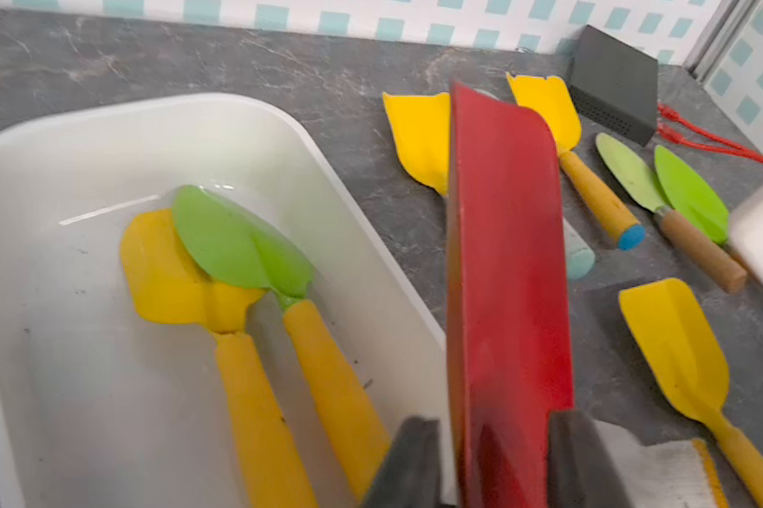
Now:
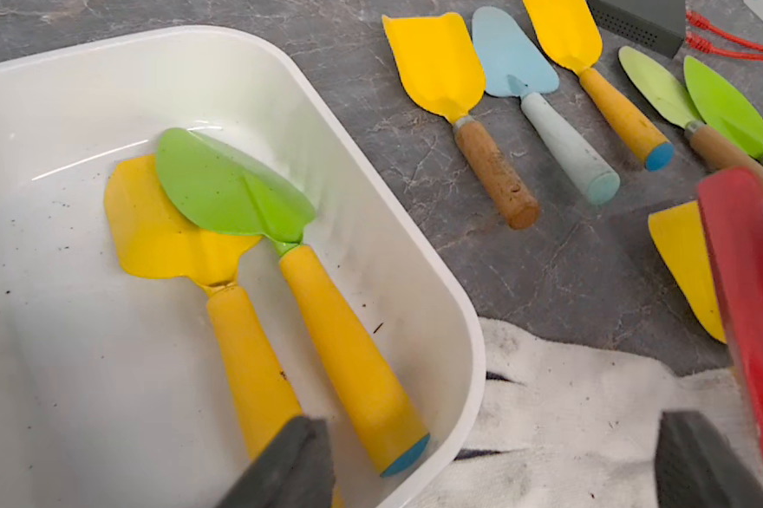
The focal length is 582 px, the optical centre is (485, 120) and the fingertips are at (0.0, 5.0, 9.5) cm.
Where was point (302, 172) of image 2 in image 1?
[303, 233]
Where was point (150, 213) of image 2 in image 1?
[165, 263]
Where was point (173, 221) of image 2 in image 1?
[188, 271]
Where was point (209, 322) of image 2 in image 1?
[216, 368]
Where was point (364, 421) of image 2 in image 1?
[355, 472]
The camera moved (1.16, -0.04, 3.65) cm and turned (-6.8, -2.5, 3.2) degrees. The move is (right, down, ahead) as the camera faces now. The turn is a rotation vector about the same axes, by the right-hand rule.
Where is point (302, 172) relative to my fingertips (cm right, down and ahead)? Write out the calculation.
Same point in image 1: (303, 233)
Lens distortion: small
With the camera's turn undone = (303, 233) rotated by (6.8, 2.5, -3.2) degrees = (338, 171)
Parallax in x = 338 - 302 = 36 px
Pixels from centre = 338 - 485 = -147 px
Depth = (focal length * move right - pixels from centre * move ahead) / parallax = (582 * 1.16 - (-147) * 3.65) / 36 = (675.12 - (-536.55)) / 36 = 1211.67 / 36 = 33.7 cm
Right of the camera: about -10.6 cm
Down from the camera: about 2.8 cm
From the fingertips = (right, down, depth) - fingertips = (-10.6, 2.8, 33.7) - (0.0, 5.0, 9.5) = (-10.6, -2.2, 24.2) cm
Between the fingers? no
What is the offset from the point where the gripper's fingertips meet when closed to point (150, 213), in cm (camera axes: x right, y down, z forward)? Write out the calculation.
Same point in image 1: (165, 263)
Lens distortion: small
With the camera's turn undone = (165, 263) rotated by (6.8, 2.5, -3.2) degrees = (210, 205)
Parallax in x = 210 - 150 = 60 px
Pixels from centre = 210 - 485 = -275 px
Depth = (focal length * move right - pixels from centre * move ahead) / parallax = (582 * 1.16 - (-275) * 3.65) / 60 = (675.12 - (-1003.75)) / 60 = 1678.87 / 60 = 28.0 cm
Right of the camera: about -16.1 cm
Down from the camera: about 4.2 cm
From the fingertips = (right, down, depth) - fingertips = (-16.1, 4.2, 28.0) - (0.0, 5.0, 9.5) = (-16.1, -0.8, 18.5) cm
Between the fingers? no
